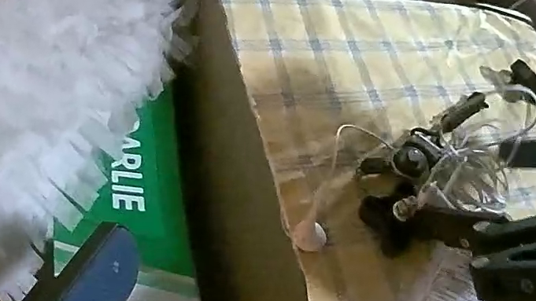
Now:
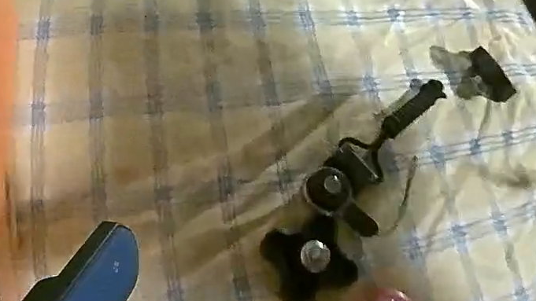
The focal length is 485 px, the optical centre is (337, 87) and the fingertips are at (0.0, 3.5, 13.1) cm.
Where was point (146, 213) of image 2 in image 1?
[294, 172]
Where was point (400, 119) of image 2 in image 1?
[457, 117]
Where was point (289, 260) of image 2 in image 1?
[384, 216]
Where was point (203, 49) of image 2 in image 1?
[318, 64]
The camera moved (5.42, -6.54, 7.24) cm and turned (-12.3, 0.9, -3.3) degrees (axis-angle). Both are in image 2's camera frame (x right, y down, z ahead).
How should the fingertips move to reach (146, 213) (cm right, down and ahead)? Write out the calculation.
In image 1: (294, 172)
Lens distortion: large, but it has little effect on this depth
With the camera's turn undone = (294, 172) rotated by (12.3, -0.9, 3.3) degrees = (285, 64)
Parallax in y = 64 − 213 = -149 px
Pixels from centre = 64 − 87 = -23 px
Depth = (focal length × move down − pixels from centre × move ahead) ÷ parallax = (485 × (-6.54) − (-23) × 7.24) ÷ (-149) = (-3171.9 − (-166.52)) ÷ (-149) = -3005.38 ÷ (-149) = 20.2 cm
Right of the camera ≈ -8.6 cm
Down from the camera ≈ 5.7 cm
From the fingertips = (right, down, depth) − fingertips = (-8.6, 5.7, 20.2) − (0.0, 3.5, 13.1) = (-8.6, 2.2, 7.1) cm
Would closing now pinch that exact spot? no
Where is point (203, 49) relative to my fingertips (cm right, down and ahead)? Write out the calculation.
In image 1: (318, 64)
Lens distortion: small
With the camera's turn undone = (318, 64) rotated by (12.3, -0.9, 3.3) degrees = (314, -44)
Parallax in x = 314 − 203 = 111 px
Pixels from centre = 314 − 337 = -23 px
Depth = (focal length × move right − pixels from centre × move ahead) ÷ parallax = (485 × 5.42 − (-23) × 7.24) ÷ 111 = (2628.7 − (-166.52)) ÷ 111 = 2795.22 ÷ 111 = 25.2 cm
Right of the camera ≈ -7.2 cm
Down from the camera ≈ -2.1 cm
From the fingertips = (right, down, depth) − fingertips = (-7.2, -2.1, 25.2) − (0.0, 3.5, 13.1) = (-7.2, -5.6, 12.1) cm
Would closing now pinch that exact spot? no
